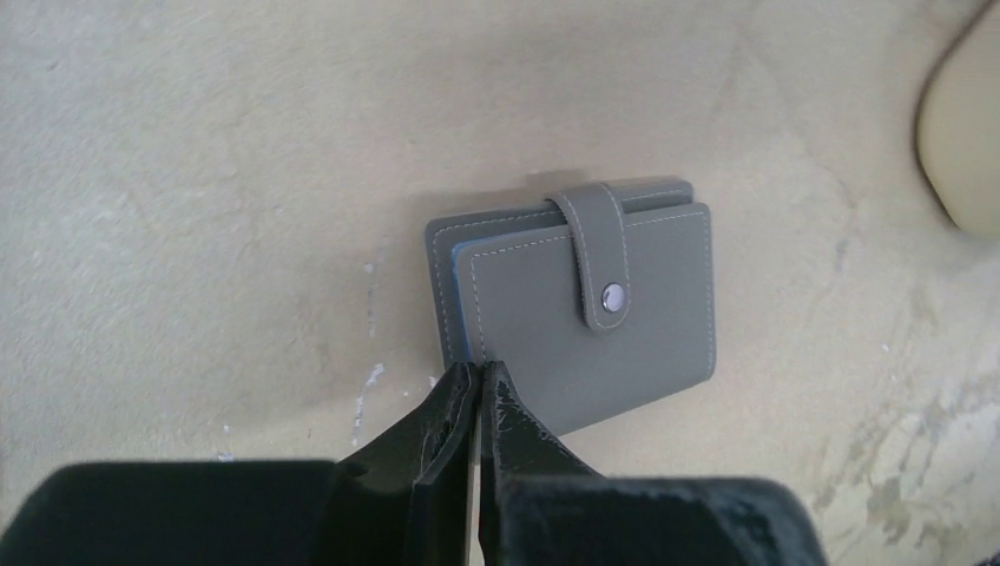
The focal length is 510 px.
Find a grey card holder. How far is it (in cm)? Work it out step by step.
Location: (571, 277)
Opposite edges: (561, 191), (596, 421)
Size in pixels = √((596 - 561)² + (421 - 191)²) = 233 px
Actual size ≈ 7.7 cm
Distance = focal length · actual size / size in pixels = 510 · 7.7 / 233 = 16.9 cm
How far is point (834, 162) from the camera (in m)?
0.213
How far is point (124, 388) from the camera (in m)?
0.148
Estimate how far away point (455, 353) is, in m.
0.150
